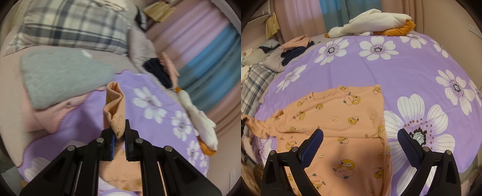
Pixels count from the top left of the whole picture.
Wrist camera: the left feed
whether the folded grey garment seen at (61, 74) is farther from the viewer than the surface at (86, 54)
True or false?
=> false
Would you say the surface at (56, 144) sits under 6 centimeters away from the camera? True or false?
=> false
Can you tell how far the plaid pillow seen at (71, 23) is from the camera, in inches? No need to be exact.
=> 9 inches
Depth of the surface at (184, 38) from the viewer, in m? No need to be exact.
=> 0.94 meters
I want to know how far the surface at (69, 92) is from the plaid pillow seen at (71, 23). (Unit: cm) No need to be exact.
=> 29 centimeters
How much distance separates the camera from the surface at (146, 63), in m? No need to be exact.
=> 0.63 meters
